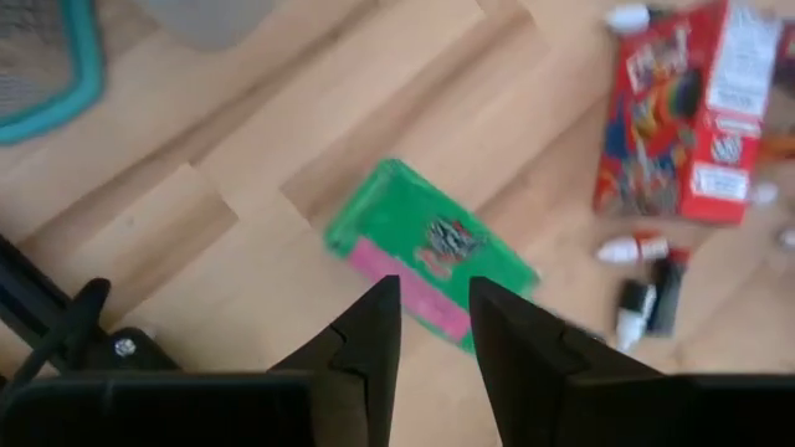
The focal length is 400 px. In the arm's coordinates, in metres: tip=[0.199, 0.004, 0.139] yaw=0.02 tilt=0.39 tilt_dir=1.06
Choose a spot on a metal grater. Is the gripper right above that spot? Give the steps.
Metal grater: pixel (37, 70)
Spot straight below the gripper: (369, 254)
Error right in the image ≈ -0.168 m
Error up in the image ≈ 0.097 m
Image right, in the arm's axes = (cos(yaw), sin(yaw)) = (cos(0.02), sin(0.02)) = (1.000, 0.020)
Image up, in the arm's axes = (-sin(yaw), cos(yaw)) = (-0.020, 1.000)
Move = error right × image right + error up × image up = -0.168 × (1.000, 0.020) + 0.097 × (-0.020, 1.000) = (-0.170, 0.094) m
New position = tip + move = (0.199, 0.004) + (-0.170, 0.094) = (0.029, 0.098) m
Length of the move = √((-0.170)² + 0.094²) = 0.194 m
Lined up (within 0.02 m)? 0.194 ≥ 0.02, so no
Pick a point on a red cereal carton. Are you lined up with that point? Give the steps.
Red cereal carton: pixel (693, 75)
Spot straight below the gripper: (369, 254)
Error right in the image ≈ 0.173 m
Error up in the image ≈ 0.102 m
Image right, in the arm's axes = (cos(yaw), sin(yaw)) = (cos(0.02), sin(0.02)) = (1.000, 0.020)
Image up, in the arm's axes = (-sin(yaw), cos(yaw)) = (-0.020, 1.000)
Move = error right × image right + error up × image up = 0.173 × (1.000, 0.020) + 0.102 × (-0.020, 1.000) = (0.171, 0.105) m
New position = tip + move = (0.199, 0.004) + (0.171, 0.105) = (0.370, 0.109) m
Length of the move = √(0.171² + 0.105²) = 0.201 m
Lined up (within 0.02 m)? 0.201 ≥ 0.02, so no
